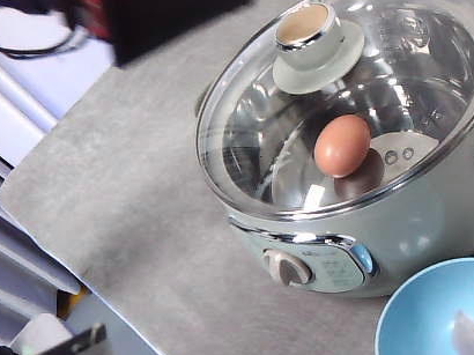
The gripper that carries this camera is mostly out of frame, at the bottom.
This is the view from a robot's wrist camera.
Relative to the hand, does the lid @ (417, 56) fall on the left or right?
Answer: Right.
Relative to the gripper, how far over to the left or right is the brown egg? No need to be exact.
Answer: Right: 5 centimeters.
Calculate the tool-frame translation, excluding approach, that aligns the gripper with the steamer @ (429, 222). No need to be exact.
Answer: Right: 9 centimeters; down: 4 centimeters.
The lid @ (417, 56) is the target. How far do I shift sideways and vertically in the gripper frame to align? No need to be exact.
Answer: Right: 11 centimeters; up: 6 centimeters.
